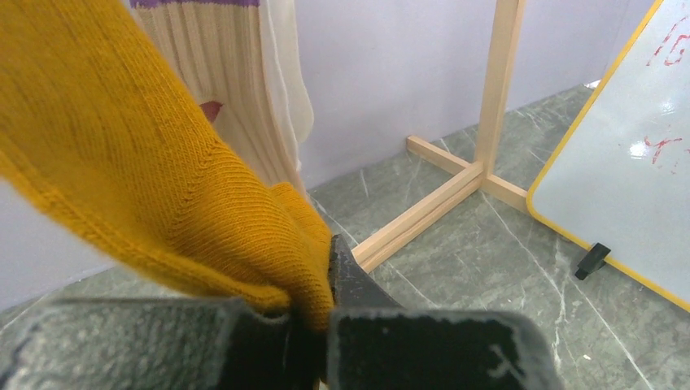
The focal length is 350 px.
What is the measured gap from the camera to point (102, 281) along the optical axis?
44.0cm

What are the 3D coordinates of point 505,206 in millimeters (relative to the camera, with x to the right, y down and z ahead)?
(208, 12, 451)

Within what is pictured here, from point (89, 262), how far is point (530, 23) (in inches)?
28.20

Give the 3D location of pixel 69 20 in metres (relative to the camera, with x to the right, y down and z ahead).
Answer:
(-0.062, -0.040, 0.078)

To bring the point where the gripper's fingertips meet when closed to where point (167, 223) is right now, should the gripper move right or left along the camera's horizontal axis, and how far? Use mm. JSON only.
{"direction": "left", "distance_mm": 37}

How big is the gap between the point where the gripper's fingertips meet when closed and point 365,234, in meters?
0.300

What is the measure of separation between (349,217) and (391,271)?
4.11 inches

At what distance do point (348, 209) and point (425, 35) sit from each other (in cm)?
26.2

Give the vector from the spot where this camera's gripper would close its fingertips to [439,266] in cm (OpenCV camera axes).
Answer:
(11.4, 6.1, 24.6)

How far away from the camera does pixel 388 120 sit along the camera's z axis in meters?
0.530

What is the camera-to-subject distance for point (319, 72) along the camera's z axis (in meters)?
0.445

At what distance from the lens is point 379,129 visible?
0.531 m

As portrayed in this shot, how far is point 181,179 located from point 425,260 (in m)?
0.353

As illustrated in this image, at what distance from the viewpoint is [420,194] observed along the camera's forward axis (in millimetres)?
490

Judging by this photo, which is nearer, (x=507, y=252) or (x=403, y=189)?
(x=507, y=252)

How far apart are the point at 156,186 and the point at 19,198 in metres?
0.431

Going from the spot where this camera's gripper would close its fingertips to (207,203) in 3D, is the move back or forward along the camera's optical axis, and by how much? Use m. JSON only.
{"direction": "back", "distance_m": 0.062}

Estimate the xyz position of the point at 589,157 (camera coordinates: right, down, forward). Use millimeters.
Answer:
(260, -42, 368)

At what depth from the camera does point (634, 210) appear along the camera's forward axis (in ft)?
1.097

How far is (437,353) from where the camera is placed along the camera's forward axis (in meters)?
0.031

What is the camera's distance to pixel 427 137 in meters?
0.577

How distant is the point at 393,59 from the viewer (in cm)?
48.0

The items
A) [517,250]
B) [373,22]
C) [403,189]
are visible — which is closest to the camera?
[517,250]

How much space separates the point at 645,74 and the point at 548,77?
308 millimetres

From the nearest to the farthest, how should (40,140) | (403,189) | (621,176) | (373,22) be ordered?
(40,140), (621,176), (373,22), (403,189)

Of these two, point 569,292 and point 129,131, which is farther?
point 569,292
